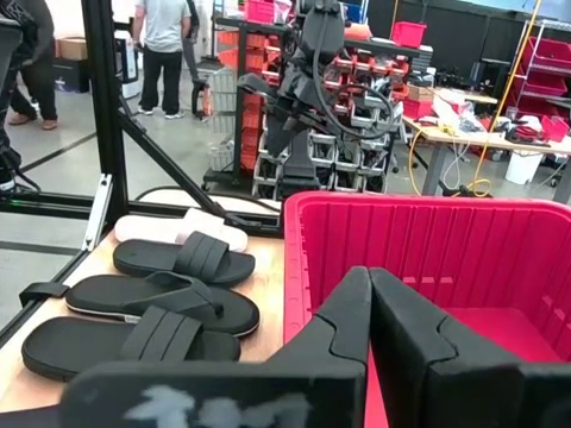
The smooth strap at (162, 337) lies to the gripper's left.
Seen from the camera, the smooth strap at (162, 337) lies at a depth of 46.5 cm.
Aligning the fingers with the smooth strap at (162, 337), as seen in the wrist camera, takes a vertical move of 24.5 cm down.
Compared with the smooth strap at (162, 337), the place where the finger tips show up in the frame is higher.
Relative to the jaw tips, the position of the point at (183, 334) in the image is lower.
